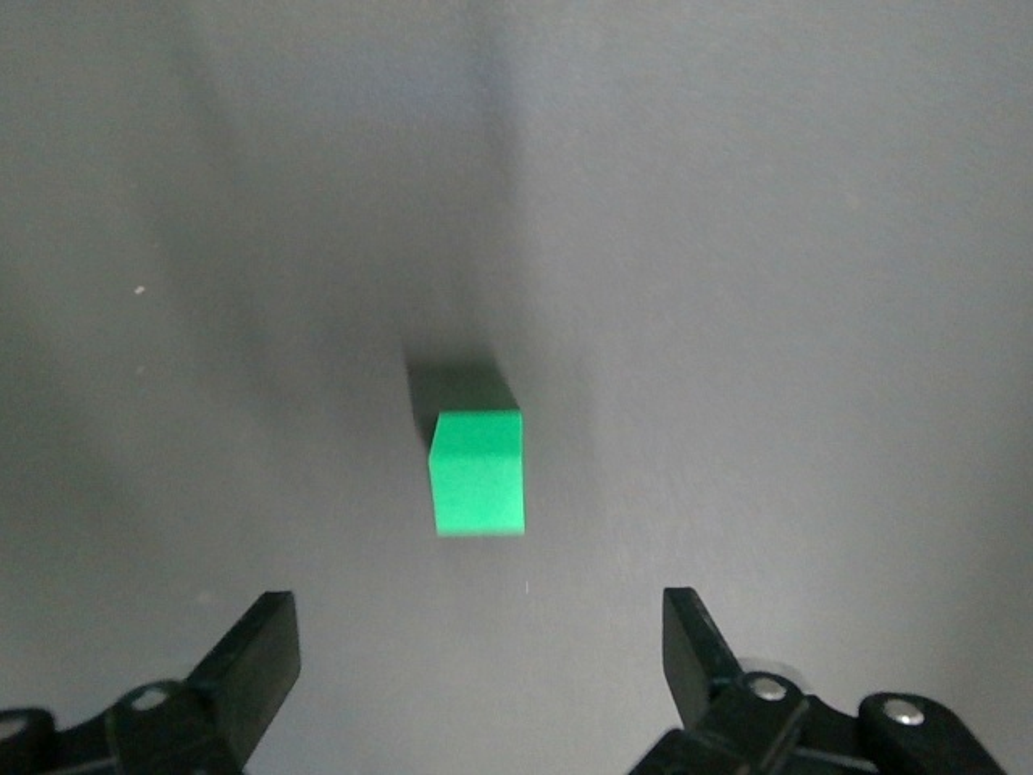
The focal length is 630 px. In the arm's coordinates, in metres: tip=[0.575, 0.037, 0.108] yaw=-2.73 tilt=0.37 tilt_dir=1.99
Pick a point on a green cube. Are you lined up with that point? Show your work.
Green cube: pixel (475, 460)
Going straight down, the gripper lands at: (492, 464)
Gap right in the image: about -0.007 m
Gap up in the image: about 0.002 m
Image right, in the arm's axes = (cos(yaw), sin(yaw)) = (cos(-2.73), sin(-2.73)) = (-0.916, -0.400)
Image up, in the arm's axes = (-sin(yaw), cos(yaw)) = (0.400, -0.916)
Move = gap right * image right + gap up * image up = -0.007 * (-0.916, -0.400) + 0.002 * (0.400, -0.916) = (0.007, 0.001) m
Goal = tip + move = (0.575, 0.037) + (0.007, 0.001) = (0.582, 0.038) m
Distance to move = sqrt(0.007^2 + 0.001^2) = 0.007 m
Lined up (within 0.02 m)? 0.007 < 0.02, so yes
